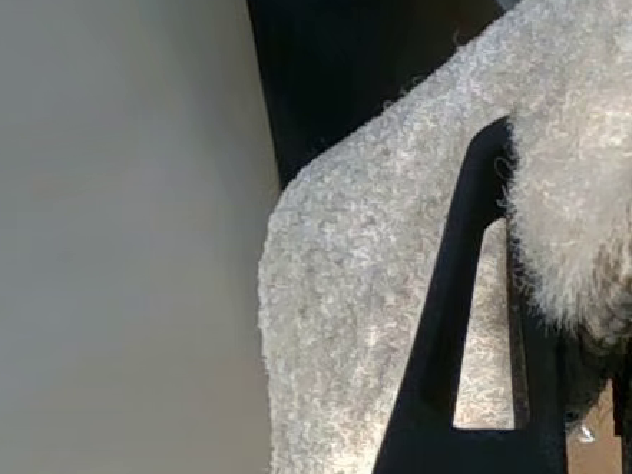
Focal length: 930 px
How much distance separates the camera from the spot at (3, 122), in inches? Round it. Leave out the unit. 12
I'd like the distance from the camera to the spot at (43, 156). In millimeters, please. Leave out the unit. 312
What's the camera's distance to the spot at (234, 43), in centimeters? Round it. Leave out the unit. 32
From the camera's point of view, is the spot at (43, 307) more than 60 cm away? No
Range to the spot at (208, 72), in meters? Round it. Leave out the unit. 0.33
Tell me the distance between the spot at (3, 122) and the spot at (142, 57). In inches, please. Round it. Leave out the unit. 2
